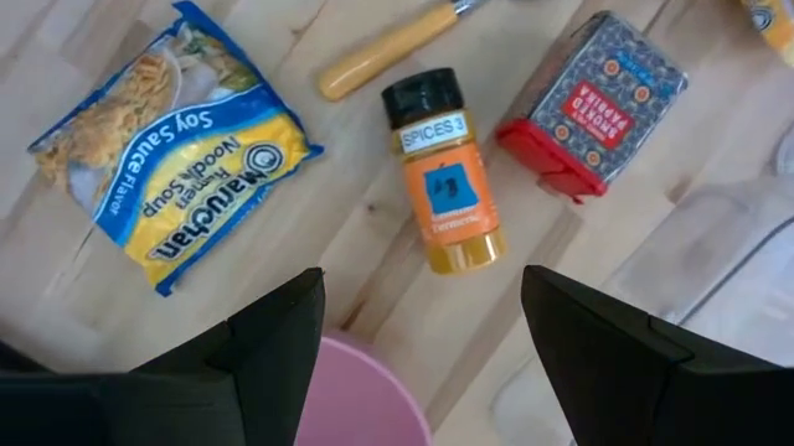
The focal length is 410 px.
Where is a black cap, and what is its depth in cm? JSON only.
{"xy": [426, 94], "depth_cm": 21.5}
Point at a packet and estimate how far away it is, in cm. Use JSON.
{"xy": [169, 154], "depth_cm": 22.1}
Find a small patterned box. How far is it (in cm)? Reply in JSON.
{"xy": [604, 87], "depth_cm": 21.7}
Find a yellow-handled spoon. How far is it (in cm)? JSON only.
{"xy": [367, 62], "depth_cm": 24.8}
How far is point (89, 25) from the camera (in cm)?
24.5
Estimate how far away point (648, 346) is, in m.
0.067
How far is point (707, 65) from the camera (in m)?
0.262
